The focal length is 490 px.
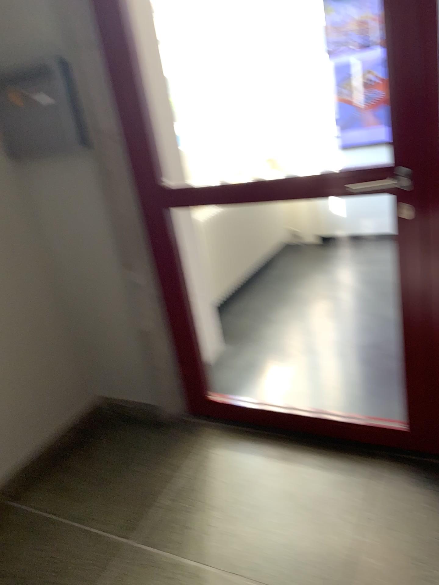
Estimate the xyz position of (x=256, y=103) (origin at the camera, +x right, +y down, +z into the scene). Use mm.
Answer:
(314, -1654, 4301)

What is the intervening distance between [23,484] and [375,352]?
71.4 inches

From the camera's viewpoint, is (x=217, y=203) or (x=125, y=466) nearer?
(x=217, y=203)

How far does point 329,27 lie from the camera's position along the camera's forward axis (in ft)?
12.5

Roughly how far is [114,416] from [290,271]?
197 cm

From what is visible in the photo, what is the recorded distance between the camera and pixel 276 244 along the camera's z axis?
4371 mm

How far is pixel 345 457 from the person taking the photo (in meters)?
1.92

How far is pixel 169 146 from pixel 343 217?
2.32 meters

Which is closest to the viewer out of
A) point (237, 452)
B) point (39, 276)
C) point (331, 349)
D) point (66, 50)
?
point (66, 50)

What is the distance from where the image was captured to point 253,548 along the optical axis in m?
1.61

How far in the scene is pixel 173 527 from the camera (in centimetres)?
174

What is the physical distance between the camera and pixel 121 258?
207cm

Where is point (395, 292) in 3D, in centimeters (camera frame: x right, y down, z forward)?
(59, 1, 165)

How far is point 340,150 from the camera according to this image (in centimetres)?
412

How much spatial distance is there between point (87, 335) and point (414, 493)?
159 cm

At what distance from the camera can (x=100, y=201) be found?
201 centimetres

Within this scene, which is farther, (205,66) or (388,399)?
(205,66)

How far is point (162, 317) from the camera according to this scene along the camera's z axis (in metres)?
2.17

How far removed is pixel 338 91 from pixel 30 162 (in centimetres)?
277

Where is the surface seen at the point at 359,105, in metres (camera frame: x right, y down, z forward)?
(1.11, -1.48, 3.91)

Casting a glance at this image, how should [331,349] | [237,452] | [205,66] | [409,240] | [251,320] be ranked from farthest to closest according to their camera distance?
[205,66] → [251,320] → [331,349] → [237,452] → [409,240]

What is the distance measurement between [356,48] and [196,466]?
3.33m
